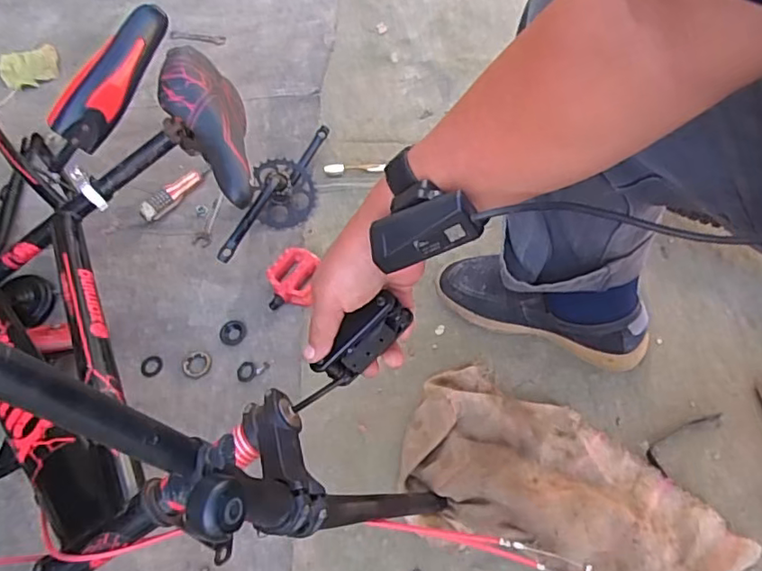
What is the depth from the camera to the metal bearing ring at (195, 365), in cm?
78.6
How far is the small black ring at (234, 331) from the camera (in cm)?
80.5
